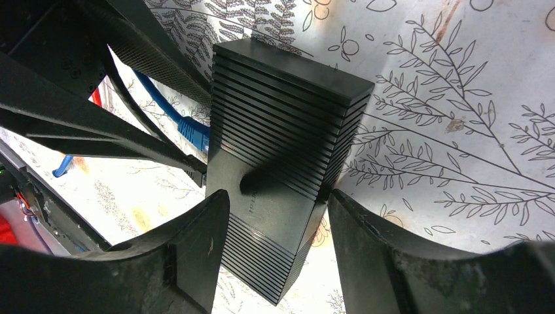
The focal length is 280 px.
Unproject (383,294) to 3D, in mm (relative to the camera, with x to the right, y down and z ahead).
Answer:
(26, 34, 71)

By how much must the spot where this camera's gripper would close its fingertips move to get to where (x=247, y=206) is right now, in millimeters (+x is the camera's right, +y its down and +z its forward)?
(-16, 6, 1)

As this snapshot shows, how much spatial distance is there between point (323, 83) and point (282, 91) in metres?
0.016

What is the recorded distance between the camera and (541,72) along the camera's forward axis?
0.090m

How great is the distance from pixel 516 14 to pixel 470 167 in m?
0.054

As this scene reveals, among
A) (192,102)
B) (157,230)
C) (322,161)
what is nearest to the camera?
(157,230)

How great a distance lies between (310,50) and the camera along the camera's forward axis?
0.128 meters

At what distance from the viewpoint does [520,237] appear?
11.2 centimetres

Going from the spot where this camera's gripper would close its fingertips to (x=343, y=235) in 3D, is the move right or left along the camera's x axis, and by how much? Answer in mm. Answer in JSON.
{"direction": "right", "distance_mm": 26}

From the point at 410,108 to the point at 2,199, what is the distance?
657 mm

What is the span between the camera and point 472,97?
0.102 metres

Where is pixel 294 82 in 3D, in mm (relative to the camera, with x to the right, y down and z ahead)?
(5, -29, 106)

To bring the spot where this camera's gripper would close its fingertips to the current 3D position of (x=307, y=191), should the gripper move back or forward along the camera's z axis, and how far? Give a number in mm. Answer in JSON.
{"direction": "back", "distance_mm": 24}

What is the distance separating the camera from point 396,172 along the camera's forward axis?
12.9 centimetres

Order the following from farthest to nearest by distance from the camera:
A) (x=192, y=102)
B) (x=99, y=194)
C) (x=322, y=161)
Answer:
1. (x=99, y=194)
2. (x=192, y=102)
3. (x=322, y=161)

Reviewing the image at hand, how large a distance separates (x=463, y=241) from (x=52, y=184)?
0.513 metres

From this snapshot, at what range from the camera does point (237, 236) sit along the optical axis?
166 mm

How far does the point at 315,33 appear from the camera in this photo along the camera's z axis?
4.87 inches

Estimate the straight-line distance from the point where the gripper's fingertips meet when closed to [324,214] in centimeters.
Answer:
3.1

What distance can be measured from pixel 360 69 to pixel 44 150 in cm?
43.9

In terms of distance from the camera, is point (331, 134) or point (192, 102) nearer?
point (331, 134)

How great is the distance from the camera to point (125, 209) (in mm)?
308

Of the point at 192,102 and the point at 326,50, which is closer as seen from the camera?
the point at 326,50

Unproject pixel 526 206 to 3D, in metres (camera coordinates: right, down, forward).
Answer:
(0.094, 0.018, 0.106)

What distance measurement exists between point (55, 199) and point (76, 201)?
0.099 m

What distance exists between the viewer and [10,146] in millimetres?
457
